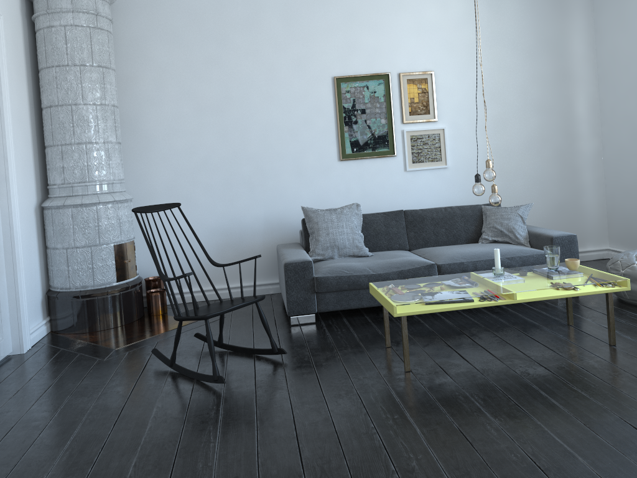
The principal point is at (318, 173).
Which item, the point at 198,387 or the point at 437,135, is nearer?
the point at 198,387

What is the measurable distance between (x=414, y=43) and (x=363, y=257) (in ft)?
7.24

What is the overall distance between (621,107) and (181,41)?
4.27 m

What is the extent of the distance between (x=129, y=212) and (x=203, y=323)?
1149mm

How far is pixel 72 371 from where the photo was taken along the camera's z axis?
3472 millimetres

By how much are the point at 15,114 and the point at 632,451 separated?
4350 mm

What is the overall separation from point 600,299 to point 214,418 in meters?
3.08

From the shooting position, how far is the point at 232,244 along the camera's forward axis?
204 inches

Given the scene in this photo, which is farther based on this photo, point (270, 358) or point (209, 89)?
point (209, 89)

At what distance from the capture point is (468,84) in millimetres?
5471

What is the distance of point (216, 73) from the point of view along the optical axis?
5152mm

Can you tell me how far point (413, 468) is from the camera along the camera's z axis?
2.10 m

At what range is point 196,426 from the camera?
2.59m

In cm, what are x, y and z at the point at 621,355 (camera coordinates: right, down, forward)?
(170, 102, 307)

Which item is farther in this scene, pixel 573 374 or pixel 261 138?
pixel 261 138

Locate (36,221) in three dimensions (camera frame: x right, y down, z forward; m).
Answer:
(-2.27, 0.39, 4.41)

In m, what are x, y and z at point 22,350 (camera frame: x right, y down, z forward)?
(-2.12, 1.27, 3.93)

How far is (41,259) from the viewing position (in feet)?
14.6

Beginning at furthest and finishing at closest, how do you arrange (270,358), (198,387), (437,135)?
(437,135), (270,358), (198,387)

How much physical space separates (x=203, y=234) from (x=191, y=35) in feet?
6.13

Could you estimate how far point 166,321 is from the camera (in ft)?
14.8

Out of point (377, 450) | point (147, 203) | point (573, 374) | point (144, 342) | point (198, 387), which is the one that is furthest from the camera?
point (147, 203)

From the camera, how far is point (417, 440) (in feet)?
7.56
